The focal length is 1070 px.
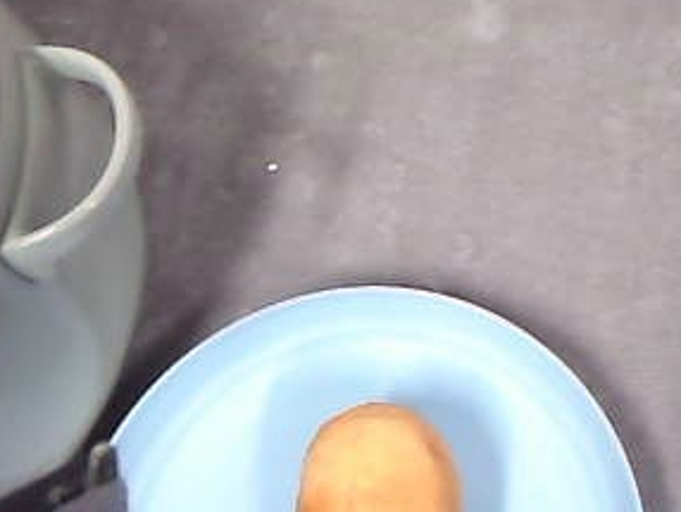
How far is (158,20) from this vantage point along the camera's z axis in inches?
19.94

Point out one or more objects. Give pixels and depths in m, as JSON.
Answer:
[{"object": "plate", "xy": [546, 413], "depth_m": 0.390}]

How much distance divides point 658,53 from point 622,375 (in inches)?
5.71

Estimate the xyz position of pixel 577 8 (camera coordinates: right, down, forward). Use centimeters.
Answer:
(10.4, -11.0, 46.6)

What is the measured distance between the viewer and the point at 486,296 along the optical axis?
16.66 inches

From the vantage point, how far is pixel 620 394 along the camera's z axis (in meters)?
0.397

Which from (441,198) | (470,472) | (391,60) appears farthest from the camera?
(391,60)

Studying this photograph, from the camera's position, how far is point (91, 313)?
384 millimetres

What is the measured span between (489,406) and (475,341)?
0.025 metres

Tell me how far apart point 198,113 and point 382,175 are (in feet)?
0.289

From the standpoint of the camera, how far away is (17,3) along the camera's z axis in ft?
1.721

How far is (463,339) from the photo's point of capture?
40.3 centimetres

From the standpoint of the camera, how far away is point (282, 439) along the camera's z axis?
412 millimetres

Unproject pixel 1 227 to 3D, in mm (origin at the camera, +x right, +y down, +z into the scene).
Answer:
(-98, -8, 331)

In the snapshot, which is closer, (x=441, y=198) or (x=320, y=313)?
(x=320, y=313)

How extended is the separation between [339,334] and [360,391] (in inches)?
0.92

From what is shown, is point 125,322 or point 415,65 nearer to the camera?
point 125,322

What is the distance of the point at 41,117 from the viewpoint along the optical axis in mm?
350
